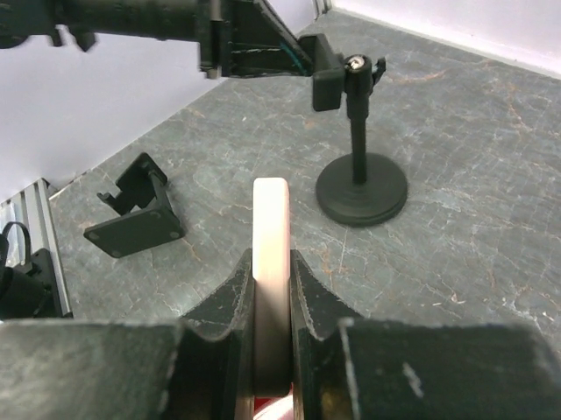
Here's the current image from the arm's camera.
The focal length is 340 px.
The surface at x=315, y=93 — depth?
about 28.0cm
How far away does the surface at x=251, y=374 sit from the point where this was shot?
about 9.2cm
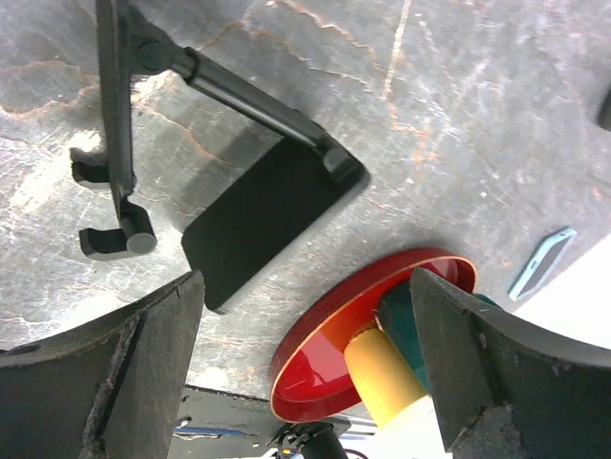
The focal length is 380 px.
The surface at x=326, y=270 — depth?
about 35.0cm
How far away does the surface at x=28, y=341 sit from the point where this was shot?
about 23.7cm
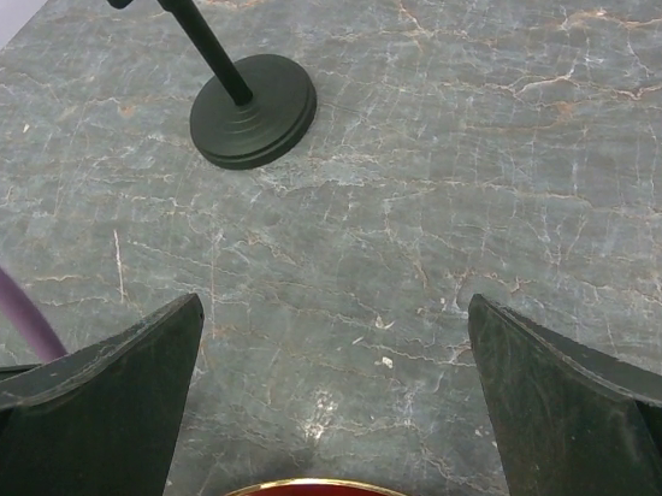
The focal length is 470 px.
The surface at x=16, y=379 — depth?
about 8.9cm
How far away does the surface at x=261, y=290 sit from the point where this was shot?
about 33.3cm
